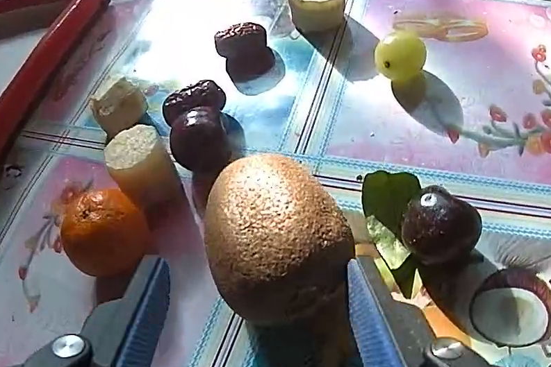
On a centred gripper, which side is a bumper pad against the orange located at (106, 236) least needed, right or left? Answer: Right
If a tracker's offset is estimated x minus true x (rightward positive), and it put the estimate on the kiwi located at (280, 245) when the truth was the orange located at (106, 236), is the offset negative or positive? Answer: Positive
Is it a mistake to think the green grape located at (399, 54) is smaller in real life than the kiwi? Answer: No
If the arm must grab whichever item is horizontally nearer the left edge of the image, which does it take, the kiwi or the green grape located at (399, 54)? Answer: The kiwi
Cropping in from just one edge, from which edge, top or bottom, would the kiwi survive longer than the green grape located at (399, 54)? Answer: Top
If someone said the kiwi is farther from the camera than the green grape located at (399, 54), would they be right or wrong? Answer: Wrong
